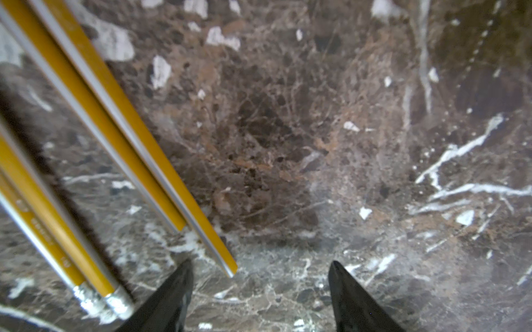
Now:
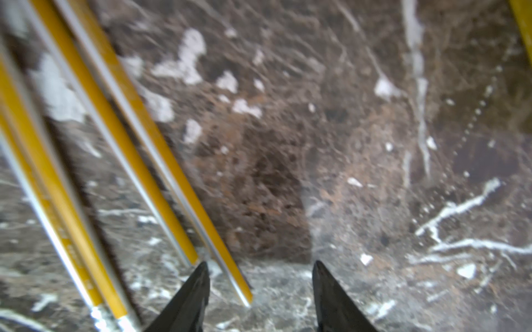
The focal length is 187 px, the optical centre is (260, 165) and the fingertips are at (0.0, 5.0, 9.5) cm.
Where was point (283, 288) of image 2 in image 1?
[281, 251]
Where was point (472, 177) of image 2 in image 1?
[474, 113]
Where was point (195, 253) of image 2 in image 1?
[181, 219]
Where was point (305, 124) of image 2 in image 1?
[293, 57]
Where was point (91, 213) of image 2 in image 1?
[55, 182]
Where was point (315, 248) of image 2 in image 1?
[312, 204]
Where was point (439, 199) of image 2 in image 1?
[441, 141]
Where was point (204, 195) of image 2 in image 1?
[184, 152]
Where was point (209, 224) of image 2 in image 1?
[183, 188]
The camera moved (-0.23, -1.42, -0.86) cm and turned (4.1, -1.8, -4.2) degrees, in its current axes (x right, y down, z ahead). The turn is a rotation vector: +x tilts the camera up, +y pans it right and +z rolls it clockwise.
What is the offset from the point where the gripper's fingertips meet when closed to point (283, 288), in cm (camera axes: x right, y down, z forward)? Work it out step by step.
In image 1: (281, 251)
Lens distortion: small
Corrected for the turn = (281, 251) rotated by (-4.1, 1.8, 4.2) degrees = (281, 270)
Shift in y = 270 − 288 = -18 px
Pixels from centre = 270 − 165 = 105 px
Depth = (focal length × move down − pixels from centre × move ahead) / shift = (187 × (-1.42) − 105 × (-0.86)) / (-18) = (-265.54 − (-90.3)) / (-18) = -175.24 / (-18) = 9.7 cm
Right of the camera ≈ 1.2 cm
Down from the camera ≈ 6.0 cm
Offset = (right, down, depth) − fingertips = (1.2, 6.0, 9.7) − (0.0, 5.0, 9.5) = (1.2, 1.0, 0.2) cm
Would the fingertips close on that exact spot? maybe
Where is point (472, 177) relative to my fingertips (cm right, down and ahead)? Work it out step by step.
In image 1: (474, 113)
Lens distortion: small, but non-square pixels can throw off triangulation
Estimated depth ≈ 9.2 cm
Right of the camera = (x − centre x) × depth / focal length = (472 − 260) × 9.2 / 187 = 10.4 cm
Down from the camera = (y − centre y) × depth / focal length = (177 − 165) × 9.2 / 187 = 0.6 cm
Offset = (right, down, depth) − fingertips = (10.4, 0.6, 9.2) − (0.0, 5.0, 9.5) = (10.4, -4.4, -0.3) cm
Would the fingertips close on that exact spot? no
